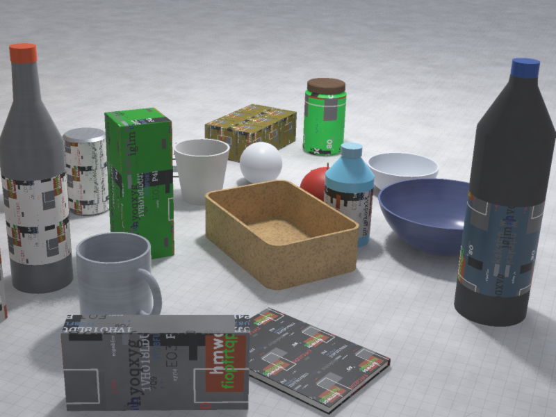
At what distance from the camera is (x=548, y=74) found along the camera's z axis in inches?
88.12

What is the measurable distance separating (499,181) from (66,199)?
0.517 m

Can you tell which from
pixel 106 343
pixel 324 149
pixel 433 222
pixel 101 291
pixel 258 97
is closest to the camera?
pixel 106 343

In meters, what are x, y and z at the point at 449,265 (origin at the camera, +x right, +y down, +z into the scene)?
(0.235, 0.079, 1.143)

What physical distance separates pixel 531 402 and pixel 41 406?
496 mm

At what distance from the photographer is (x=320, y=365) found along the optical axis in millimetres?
889

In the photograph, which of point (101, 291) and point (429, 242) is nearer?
point (101, 291)

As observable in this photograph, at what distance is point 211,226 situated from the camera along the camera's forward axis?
3.872 ft

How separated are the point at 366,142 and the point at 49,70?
0.909m

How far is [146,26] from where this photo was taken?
8.835 feet

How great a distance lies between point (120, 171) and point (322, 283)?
0.298 m

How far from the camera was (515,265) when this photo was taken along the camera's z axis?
964 mm

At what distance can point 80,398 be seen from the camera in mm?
813

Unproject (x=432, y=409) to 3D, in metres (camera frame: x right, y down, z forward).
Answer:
(0.156, 0.203, 0.839)

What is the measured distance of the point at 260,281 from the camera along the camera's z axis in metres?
1.078

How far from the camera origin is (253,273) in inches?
42.97

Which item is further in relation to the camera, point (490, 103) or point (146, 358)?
point (490, 103)
